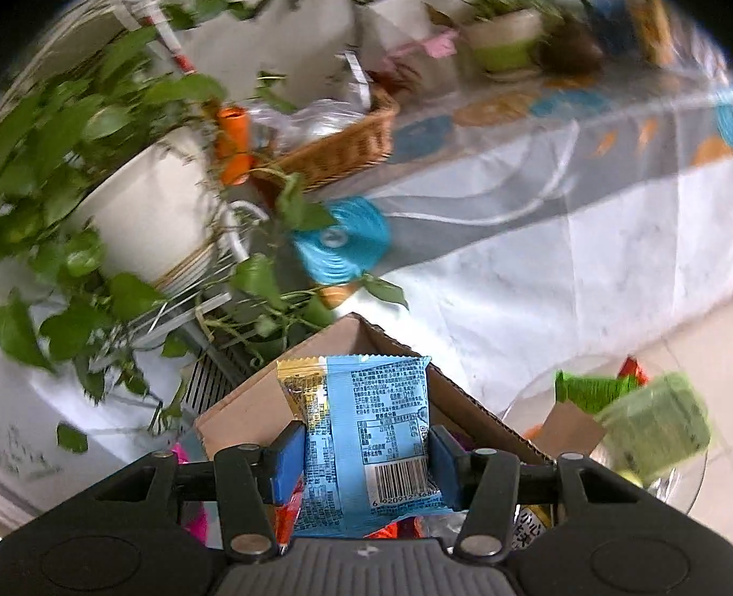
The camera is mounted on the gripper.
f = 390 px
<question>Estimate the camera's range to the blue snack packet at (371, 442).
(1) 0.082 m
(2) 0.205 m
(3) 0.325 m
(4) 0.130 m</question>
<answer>(4)</answer>
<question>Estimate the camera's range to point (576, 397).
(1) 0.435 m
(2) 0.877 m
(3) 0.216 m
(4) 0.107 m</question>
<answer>(1)</answer>
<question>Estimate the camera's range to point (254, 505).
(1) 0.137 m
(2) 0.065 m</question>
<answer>(2)</answer>
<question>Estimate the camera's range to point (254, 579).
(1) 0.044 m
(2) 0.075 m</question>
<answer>(1)</answer>
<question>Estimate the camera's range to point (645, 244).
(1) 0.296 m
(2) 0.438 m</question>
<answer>(2)</answer>
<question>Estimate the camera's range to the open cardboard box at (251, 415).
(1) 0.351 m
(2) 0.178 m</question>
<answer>(1)</answer>
